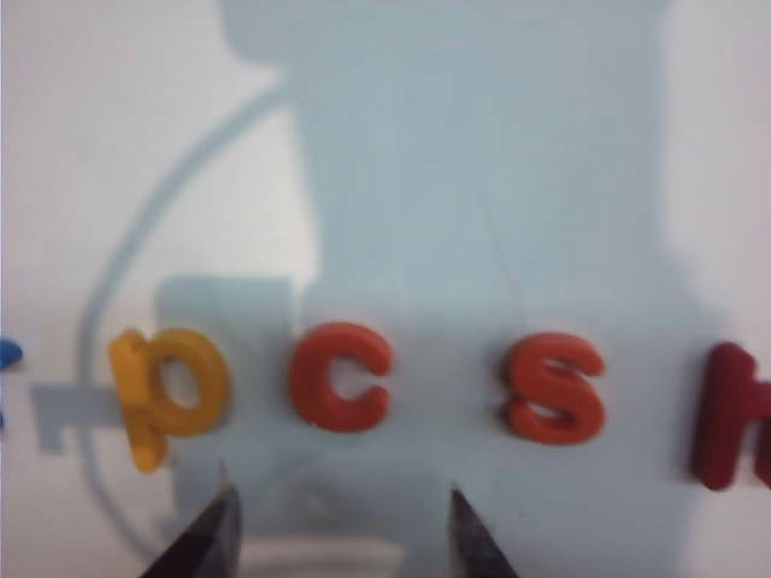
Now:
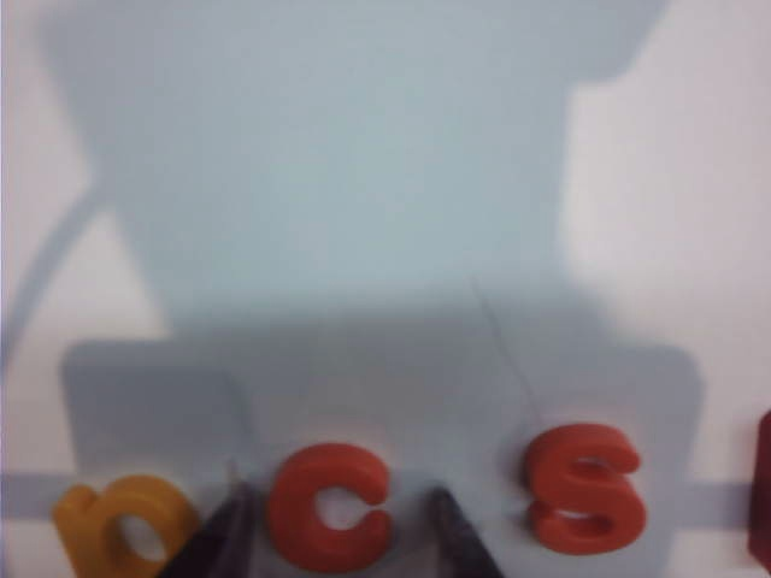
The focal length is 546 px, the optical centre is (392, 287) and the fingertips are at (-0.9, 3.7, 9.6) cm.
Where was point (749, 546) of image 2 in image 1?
[692, 460]
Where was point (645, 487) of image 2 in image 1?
[606, 391]
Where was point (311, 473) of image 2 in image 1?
[329, 342]
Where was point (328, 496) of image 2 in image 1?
[340, 363]
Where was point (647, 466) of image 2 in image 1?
[610, 374]
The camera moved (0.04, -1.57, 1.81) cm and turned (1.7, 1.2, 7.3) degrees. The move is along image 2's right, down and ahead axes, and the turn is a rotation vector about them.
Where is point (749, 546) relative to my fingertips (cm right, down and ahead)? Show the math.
Same point in image 1: (692, 460)
Lens distortion: small
Without the rotation = (692, 460) rotated by (-1.7, -1.2, -7.3) degrees = (700, 437)
Shift in y = 437 - 546 = -109 px
Pixels from centre = 437 - 287 = 150 px
Depth = (focal length * move down - pixels from centre * move ahead) / shift = (546 * (-1.57) - 150 * 1.81) / (-109) = (-857.22 - 271.5) / (-109) = -1128.72 / (-109) = 10.4 cm
Right of the camera = (x - centre x) * depth / focal length = (749 - 392) * 10.4 / 546 = 6.8 cm
Down from the camera = (y - centre y) * depth / focal length = (546 - 287) * 10.4 / 546 = 4.9 cm
Offset = (right, down, depth) - fingertips = (6.8, 4.9, 10.4) - (-0.9, 3.7, 9.6) = (7.7, 1.2, 0.8) cm
Between the fingers? no
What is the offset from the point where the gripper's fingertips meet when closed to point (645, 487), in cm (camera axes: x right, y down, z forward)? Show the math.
Same point in image 1: (606, 391)
Lens distortion: small
Without the rotation = (606, 391) rotated by (-1.7, -1.2, -7.3) degrees = (606, 380)
Shift in y = 380 - 487 = -107 px
Pixels from centre = 380 - 287 = 93 px
Depth = (focal length * move down - pixels from centre * move ahead) / shift = (546 * (-1.57) - 93 * 1.81) / (-107) = (-857.22 - 168.33) / (-107) = -1025.55 / (-107) = 9.6 cm
Right of the camera = (x - centre x) * depth / focal length = (645 - 392) * 9.6 / 546 = 4.4 cm
Down from the camera = (y - centre y) * depth / focal length = (487 - 287) * 9.6 / 546 = 3.5 cm
Offset = (right, down, depth) - fingertips = (4.4, 3.5, 9.6) - (-0.9, 3.7, 9.6) = (5.3, -0.2, 0.0) cm
Between the fingers? no
